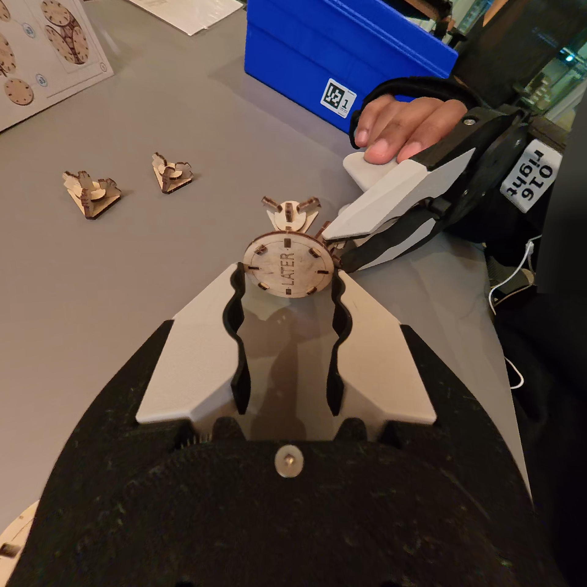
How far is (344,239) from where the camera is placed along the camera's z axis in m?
0.141

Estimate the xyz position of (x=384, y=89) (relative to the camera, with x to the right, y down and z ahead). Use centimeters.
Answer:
(7.1, -15.9, 19.2)

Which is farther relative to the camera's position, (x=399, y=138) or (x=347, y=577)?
(x=399, y=138)

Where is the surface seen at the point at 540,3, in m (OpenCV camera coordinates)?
(1.388, -1.627, 1.383)

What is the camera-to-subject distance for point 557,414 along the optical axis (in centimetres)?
21.0

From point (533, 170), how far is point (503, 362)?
173 mm

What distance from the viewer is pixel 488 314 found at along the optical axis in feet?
0.890

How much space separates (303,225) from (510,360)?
26.8 cm

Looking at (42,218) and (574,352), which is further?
(574,352)

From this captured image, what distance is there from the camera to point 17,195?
0.159 meters

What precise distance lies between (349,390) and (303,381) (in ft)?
0.335

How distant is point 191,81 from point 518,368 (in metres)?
0.468

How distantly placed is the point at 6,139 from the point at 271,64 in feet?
0.970

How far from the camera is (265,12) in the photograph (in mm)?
281

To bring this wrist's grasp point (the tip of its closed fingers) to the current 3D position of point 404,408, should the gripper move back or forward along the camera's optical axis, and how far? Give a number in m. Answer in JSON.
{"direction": "back", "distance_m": 0.088}

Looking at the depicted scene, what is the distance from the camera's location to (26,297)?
0.442ft

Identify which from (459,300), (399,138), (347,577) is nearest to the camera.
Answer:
(347,577)

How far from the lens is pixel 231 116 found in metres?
0.281

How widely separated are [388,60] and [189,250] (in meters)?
0.313

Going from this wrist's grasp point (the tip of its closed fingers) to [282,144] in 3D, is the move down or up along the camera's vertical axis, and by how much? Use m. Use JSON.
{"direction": "up", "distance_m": 0.161}

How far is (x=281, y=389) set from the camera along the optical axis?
158mm

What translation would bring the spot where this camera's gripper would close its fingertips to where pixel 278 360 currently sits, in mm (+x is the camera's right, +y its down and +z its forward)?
(-10, 60, 14)

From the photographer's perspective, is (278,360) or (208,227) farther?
(208,227)

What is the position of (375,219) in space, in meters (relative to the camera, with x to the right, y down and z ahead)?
(0.046, -0.041, 0.137)

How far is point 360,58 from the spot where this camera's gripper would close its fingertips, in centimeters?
30.0

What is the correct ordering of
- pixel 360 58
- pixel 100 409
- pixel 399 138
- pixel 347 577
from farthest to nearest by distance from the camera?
pixel 360 58 > pixel 399 138 > pixel 100 409 > pixel 347 577

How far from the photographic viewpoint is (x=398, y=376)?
7.2 centimetres
